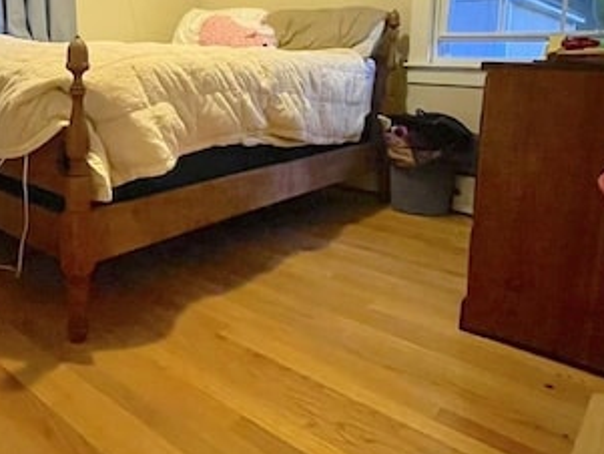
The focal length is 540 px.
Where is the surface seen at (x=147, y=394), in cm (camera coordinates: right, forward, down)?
(-34, 120, 35)

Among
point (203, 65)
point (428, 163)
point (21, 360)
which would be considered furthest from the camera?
point (428, 163)

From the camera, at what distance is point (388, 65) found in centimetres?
270

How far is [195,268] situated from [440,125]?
130 centimetres

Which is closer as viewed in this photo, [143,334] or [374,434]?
[374,434]

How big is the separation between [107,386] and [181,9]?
2.71 meters

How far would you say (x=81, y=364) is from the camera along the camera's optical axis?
126 centimetres

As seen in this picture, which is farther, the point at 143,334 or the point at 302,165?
the point at 302,165

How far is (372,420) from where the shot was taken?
123 cm

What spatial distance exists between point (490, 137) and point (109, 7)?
2.23 metres

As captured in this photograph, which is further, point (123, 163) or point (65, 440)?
point (123, 163)

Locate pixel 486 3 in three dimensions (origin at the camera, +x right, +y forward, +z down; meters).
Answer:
(0.84, 2.64, -1.06)

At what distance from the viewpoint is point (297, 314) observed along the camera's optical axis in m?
1.64

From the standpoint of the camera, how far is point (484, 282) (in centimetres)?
159

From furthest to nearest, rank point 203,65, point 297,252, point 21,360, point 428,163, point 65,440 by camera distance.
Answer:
point 428,163
point 297,252
point 203,65
point 21,360
point 65,440

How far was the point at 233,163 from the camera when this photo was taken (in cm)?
178

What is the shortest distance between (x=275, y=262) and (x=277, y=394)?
2.54 ft

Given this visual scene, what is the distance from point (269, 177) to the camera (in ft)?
6.35

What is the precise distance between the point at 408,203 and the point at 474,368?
1.30m

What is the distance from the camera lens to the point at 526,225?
1499 mm

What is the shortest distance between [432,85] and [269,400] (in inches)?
77.3

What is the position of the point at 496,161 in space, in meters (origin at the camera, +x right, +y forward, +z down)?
(0.47, 1.50, -0.18)

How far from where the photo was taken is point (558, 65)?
139 cm
